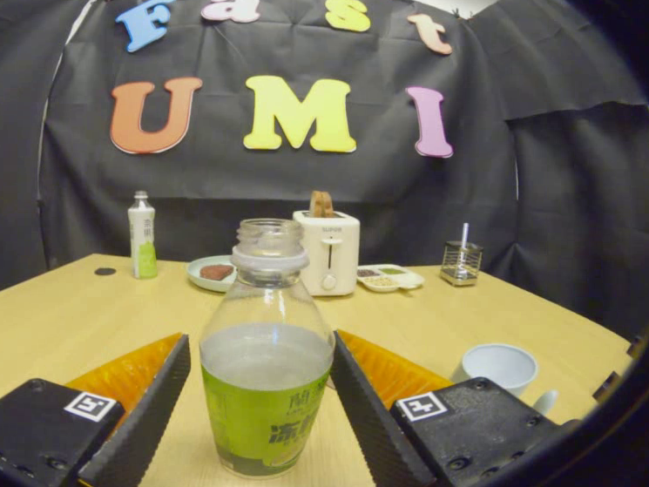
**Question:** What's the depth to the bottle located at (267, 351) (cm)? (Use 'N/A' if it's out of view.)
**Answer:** 10.3

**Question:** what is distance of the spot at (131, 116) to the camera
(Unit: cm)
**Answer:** 64.1

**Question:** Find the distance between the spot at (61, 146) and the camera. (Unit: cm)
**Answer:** 54.6

